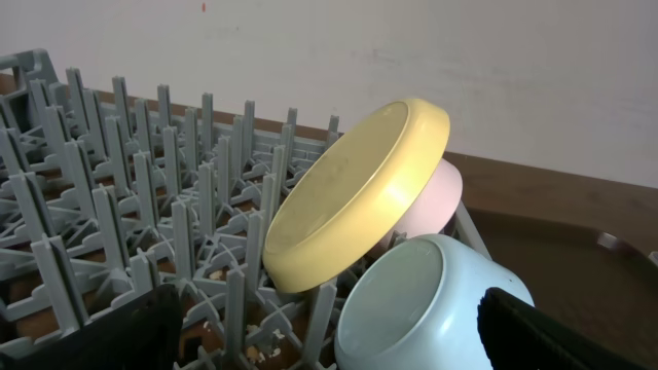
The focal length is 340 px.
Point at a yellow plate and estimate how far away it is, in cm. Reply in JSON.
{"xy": [353, 195], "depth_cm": 19.0}
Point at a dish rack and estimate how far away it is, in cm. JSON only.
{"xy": [140, 206], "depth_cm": 29.7}
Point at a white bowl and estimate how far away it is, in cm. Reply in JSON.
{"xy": [407, 324], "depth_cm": 15.5}
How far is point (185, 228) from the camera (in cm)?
23.8
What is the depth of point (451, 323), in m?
0.144
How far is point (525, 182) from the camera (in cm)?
57.9
